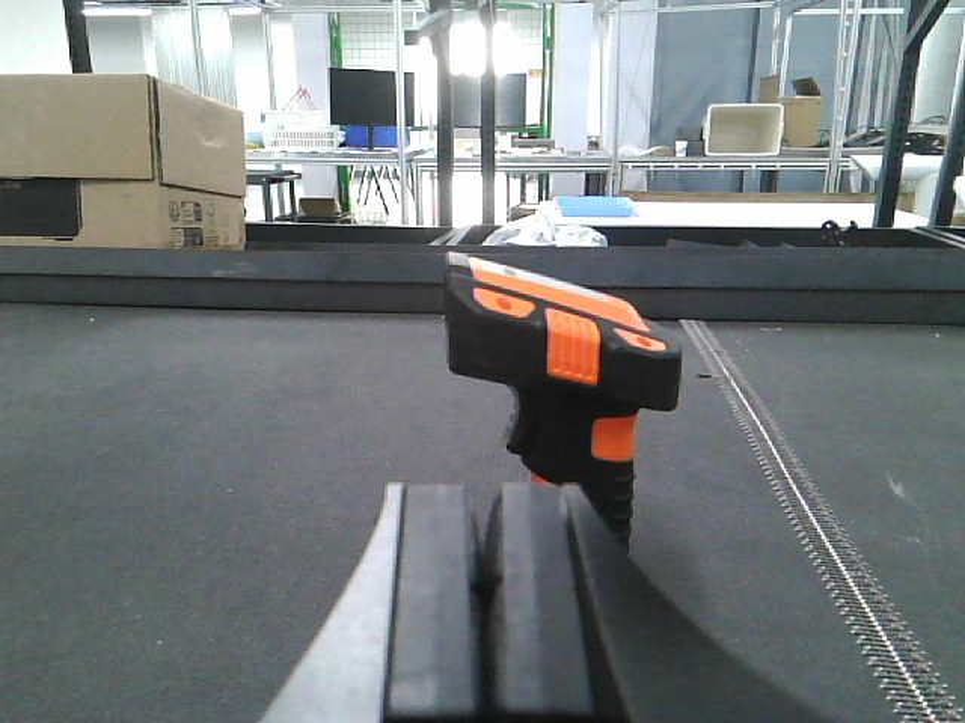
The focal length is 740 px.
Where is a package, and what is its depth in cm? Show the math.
Pixel: (128, 161)
Endpoints: (122, 74), (122, 246)
Apparent size = 246 - 74 = 172 px
Actual size: about 21.7 cm
Distance from the camera = focal length * actual size / apparent size = 740 * 21.7 / 172 = 93.4 cm
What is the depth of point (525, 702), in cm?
7.7
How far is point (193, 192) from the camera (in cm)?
106.3
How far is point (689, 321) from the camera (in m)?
0.898
